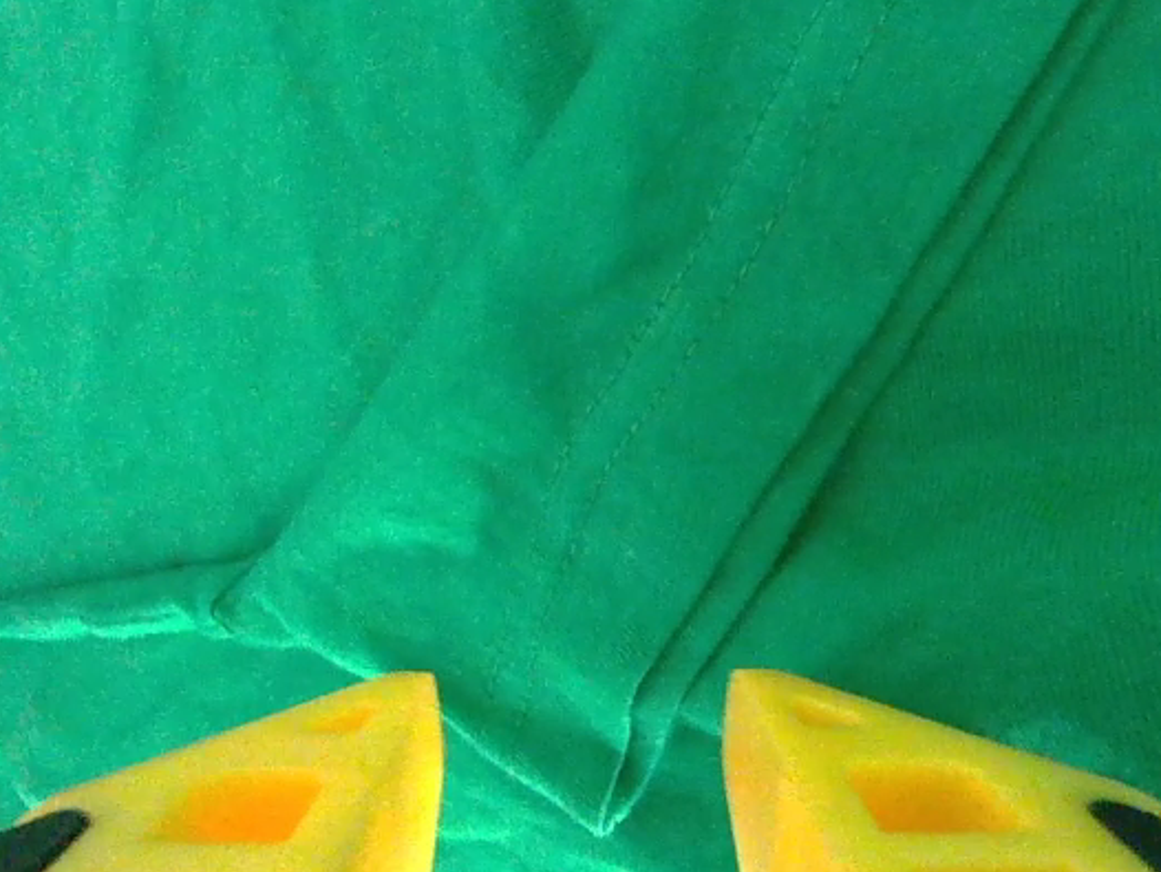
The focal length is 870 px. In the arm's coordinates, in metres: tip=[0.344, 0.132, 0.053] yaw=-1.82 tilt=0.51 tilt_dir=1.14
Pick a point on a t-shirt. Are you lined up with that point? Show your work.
T-shirt: pixel (579, 288)
Where the gripper would land: (696, 563)
Error right in the image: about -0.020 m
Error up in the image: about 0.036 m
Image right, in the arm's axes = (cos(yaw), sin(yaw)) = (cos(-1.82), sin(-1.82)) = (-0.247, -0.969)
Image up, in the arm's axes = (-sin(yaw), cos(yaw)) = (0.969, -0.247)
Move = error right * image right + error up * image up = -0.020 * (-0.247, -0.969) + 0.036 * (0.969, -0.247) = (0.040, 0.010) m
New position = tip + move = (0.344, 0.132) + (0.040, 0.010) = (0.384, 0.142) m
Distance to move = sqrt(0.040^2 + 0.010^2) = 0.041 m
Lined up (within 0.02 m)? 0.041 >= 0.02, so no
